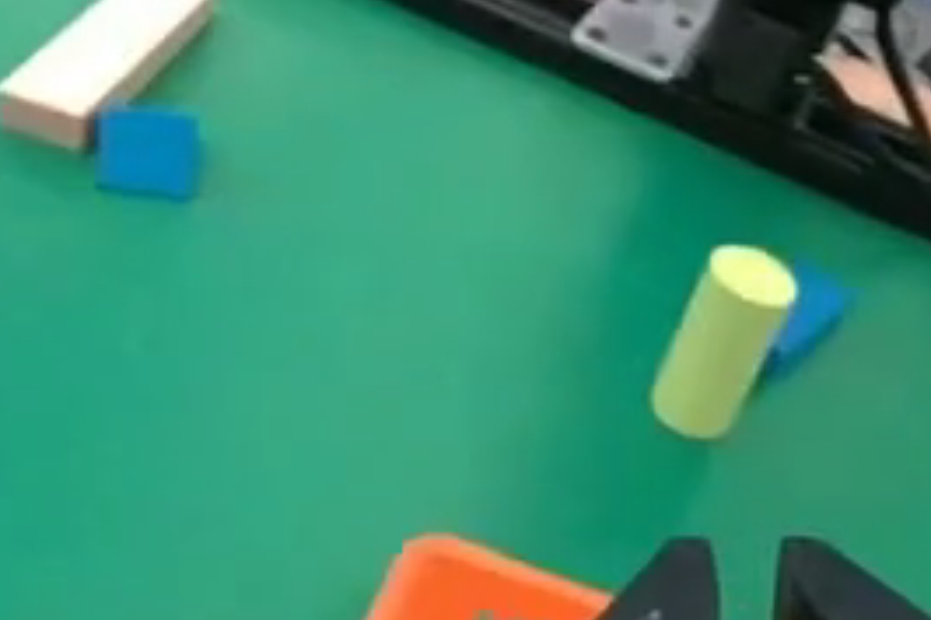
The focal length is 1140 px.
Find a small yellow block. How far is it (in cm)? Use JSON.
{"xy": [747, 288], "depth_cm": 33.8}
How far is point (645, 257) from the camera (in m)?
0.442
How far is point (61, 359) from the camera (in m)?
0.316
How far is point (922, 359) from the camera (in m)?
0.451
